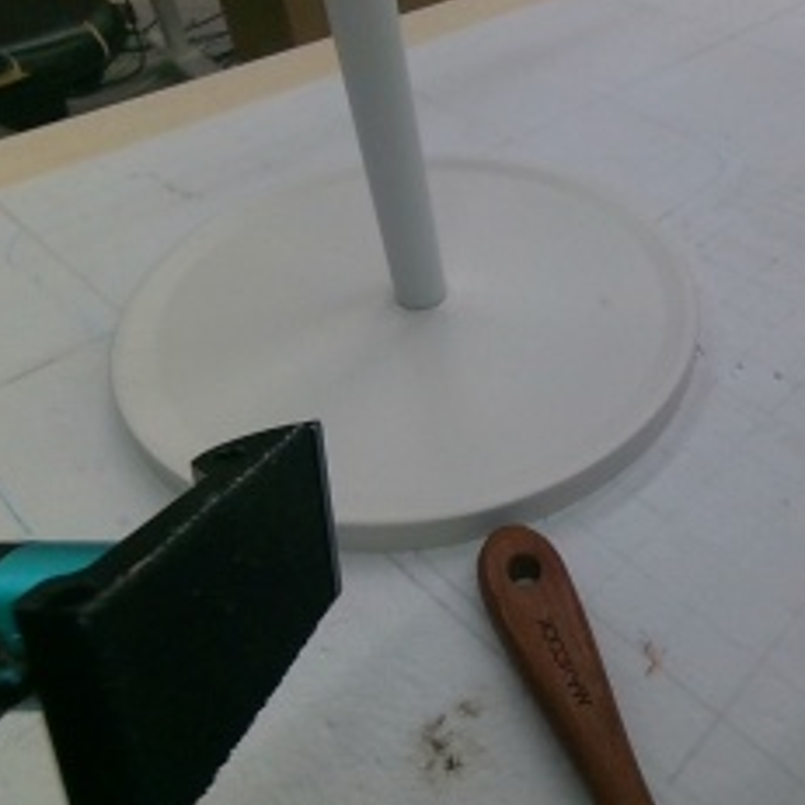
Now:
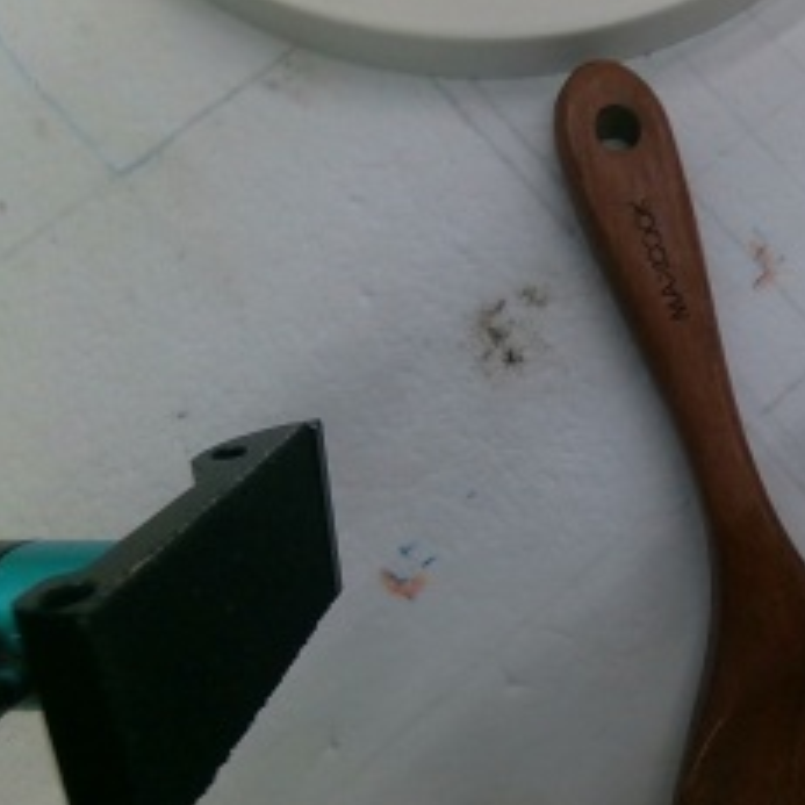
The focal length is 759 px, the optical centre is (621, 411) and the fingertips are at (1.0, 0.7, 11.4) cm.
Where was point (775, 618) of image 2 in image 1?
out of view
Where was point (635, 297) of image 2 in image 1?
[547, 692]
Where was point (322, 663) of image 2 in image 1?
out of view
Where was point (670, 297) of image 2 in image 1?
[575, 688]
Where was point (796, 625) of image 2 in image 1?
out of view
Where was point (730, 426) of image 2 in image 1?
[637, 791]
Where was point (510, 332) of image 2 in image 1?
[450, 742]
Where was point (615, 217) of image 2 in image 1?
[527, 634]
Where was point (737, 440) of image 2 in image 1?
[644, 802]
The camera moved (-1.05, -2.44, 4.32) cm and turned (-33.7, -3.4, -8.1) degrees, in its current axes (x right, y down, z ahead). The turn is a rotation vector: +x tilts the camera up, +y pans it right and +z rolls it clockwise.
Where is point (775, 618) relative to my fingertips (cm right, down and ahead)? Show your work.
In image 1: out of view, so can't triangulate
Depth by eye ≈ 13.4 cm
Right of the camera = (x − centre x) × depth / focal length = (775 − 621) × 13.4 / 759 = 2.7 cm
Down from the camera = (y − centre y) × depth / focal length = (618 − 411) × 13.4 / 759 = 3.7 cm
From the fingertips = (right, down, depth) − fingertips = (2.7, 3.7, 13.4) − (1.0, 0.7, 11.4) = (1.7, 3.0, 2.0) cm
Would the fingertips close on that exact spot? no
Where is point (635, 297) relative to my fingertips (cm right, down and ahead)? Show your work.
In image 1: (547, 692)
Lens distortion: small
Corrected for the turn = (547, 692) rotated by (33.7, 3.4, 8.1) degrees = (589, 222)
Parallax in y = 222 − 297 = -75 px
Pixels from centre = 222 − 411 = -189 px
Depth = (focal length × move down − pixels from centre × move ahead) / parallax = (759 × (-2.44) − (-189) × 4.32) / (-75) = (-1851.96 − (-816.48)) / (-75) = -1035.48 / (-75) = 13.8 cm
Right of the camera = (x − centre x) × depth / focal length = (635 − 621) × 13.8 / 759 = 0.3 cm
Down from the camera = (y − centre y) × depth / focal length = (297 − 411) × 13.8 / 759 = -2.1 cm
From the fingertips = (right, down, depth) − fingertips = (0.3, -2.1, 13.8) − (1.0, 0.7, 11.4) = (-0.7, -2.8, 2.4) cm
Would the fingertips close on that exact spot? no
